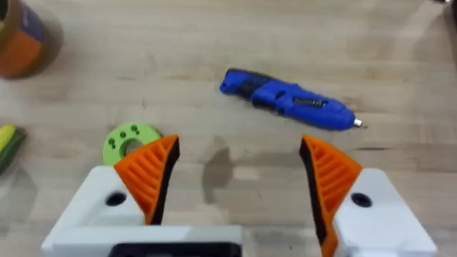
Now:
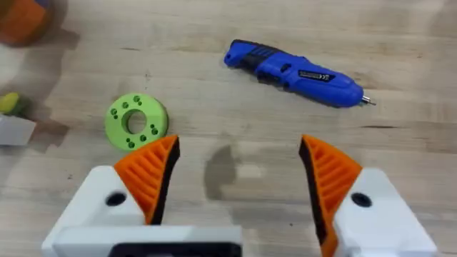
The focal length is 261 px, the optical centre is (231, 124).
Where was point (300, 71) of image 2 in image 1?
[294, 97]
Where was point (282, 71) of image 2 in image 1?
[277, 97]
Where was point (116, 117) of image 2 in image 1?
[113, 147]
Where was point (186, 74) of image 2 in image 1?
[182, 102]
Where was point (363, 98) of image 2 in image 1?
[355, 121]
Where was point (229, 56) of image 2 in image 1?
[225, 84]
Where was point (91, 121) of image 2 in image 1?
[87, 152]
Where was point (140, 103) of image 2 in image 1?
[137, 132]
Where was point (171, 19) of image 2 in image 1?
[166, 49]
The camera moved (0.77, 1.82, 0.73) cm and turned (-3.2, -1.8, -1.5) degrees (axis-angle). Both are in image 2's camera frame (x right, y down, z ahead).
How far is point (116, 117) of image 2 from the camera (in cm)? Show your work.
Same point in image 1: (113, 147)
Lens distortion: small
Corrected for the turn = (113, 147) rotated by (3.2, 1.8, 1.5) degrees = (123, 129)
Disparity in y = 129 - 117 = 12 px
Pixels from centre = 129 - 124 = 5 px
Depth = (focal length × move down - pixels from centre × move ahead) / disparity = (261 × 1.82 - 5 × 0.73) / 12 = (475.02 - 3.65) / 12 = 471.37 / 12 = 39.3 cm
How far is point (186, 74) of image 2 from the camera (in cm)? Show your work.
Same point in image 1: (182, 102)
Lens distortion: small
Corrected for the turn = (182, 102) rotated by (3.2, 1.8, 1.5) degrees = (191, 86)
Disparity in y = 86 - 74 = 12 px
Pixels from centre = 86 - 124 = -38 px
Depth = (focal length × move down - pixels from centre × move ahead) / disparity = (261 × 1.82 - (-38) × 0.73) / 12 = (475.02 - (-27.74)) / 12 = 502.76 / 12 = 41.9 cm
